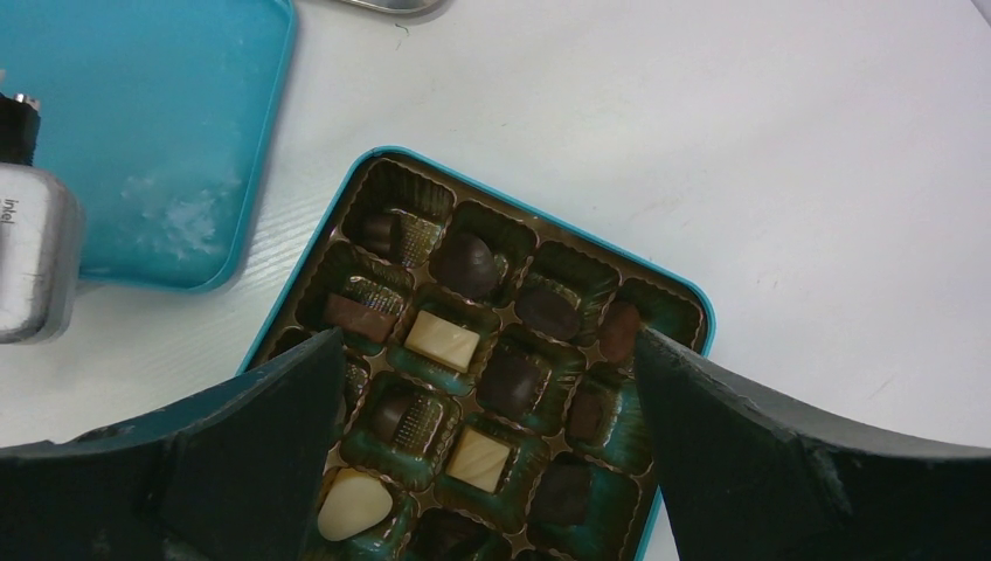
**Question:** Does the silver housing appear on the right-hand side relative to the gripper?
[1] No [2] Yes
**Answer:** 1

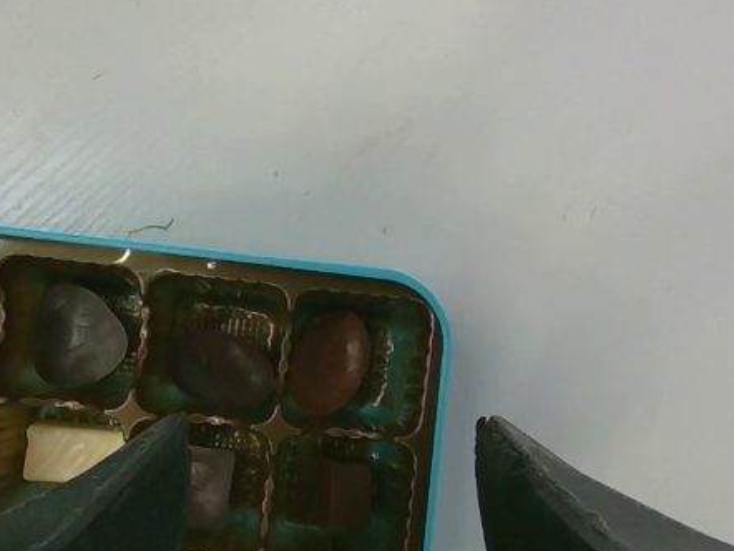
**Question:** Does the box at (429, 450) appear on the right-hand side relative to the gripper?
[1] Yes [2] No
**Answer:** 1

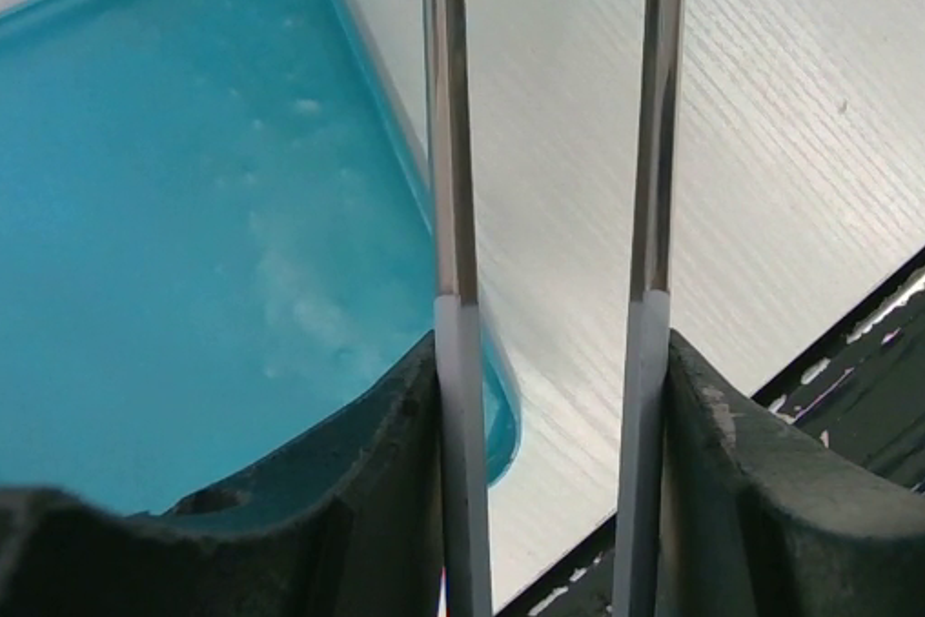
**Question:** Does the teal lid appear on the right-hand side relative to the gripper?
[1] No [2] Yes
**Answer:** 1

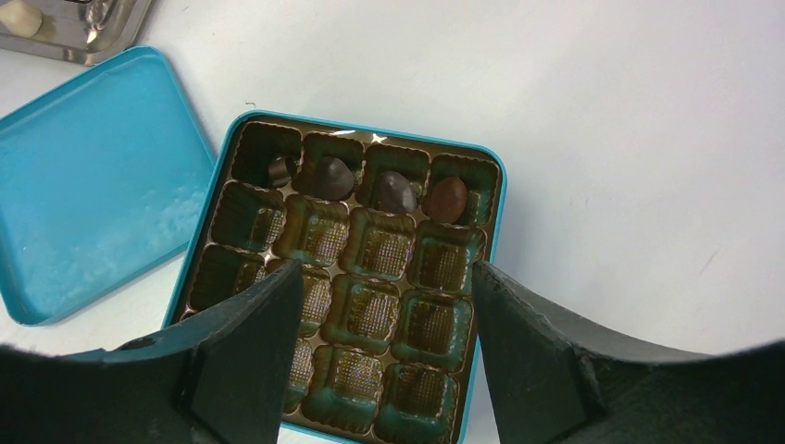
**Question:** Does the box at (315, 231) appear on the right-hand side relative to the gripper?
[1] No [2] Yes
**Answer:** 1

